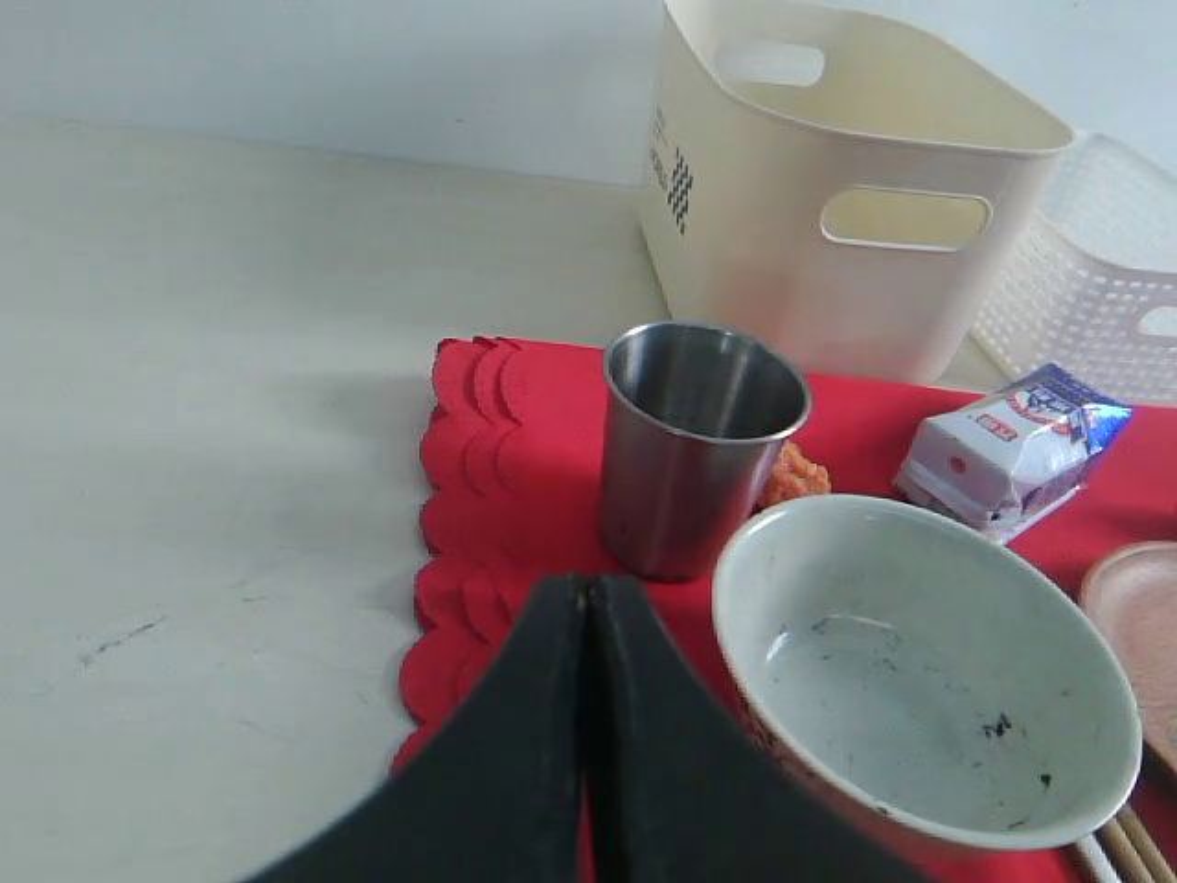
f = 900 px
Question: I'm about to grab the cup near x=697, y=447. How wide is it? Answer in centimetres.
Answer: 6.0

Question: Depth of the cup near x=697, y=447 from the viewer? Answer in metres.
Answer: 0.296

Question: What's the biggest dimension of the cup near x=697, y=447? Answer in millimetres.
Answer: 95

